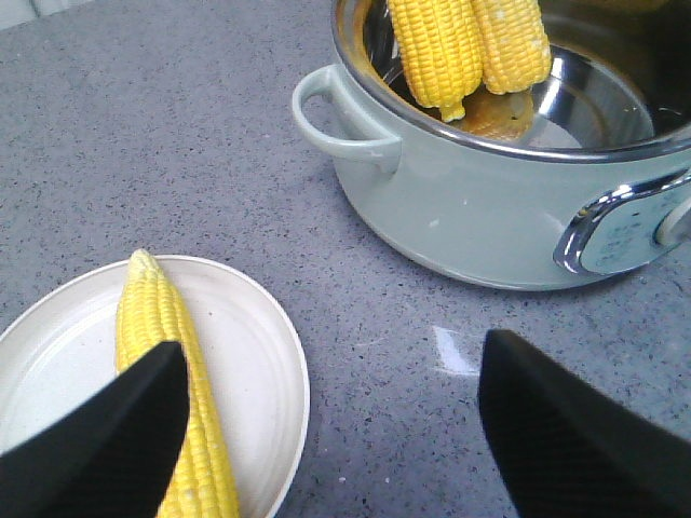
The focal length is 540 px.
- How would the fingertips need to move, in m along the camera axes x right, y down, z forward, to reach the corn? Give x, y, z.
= (0.064, -0.155, 0.209)
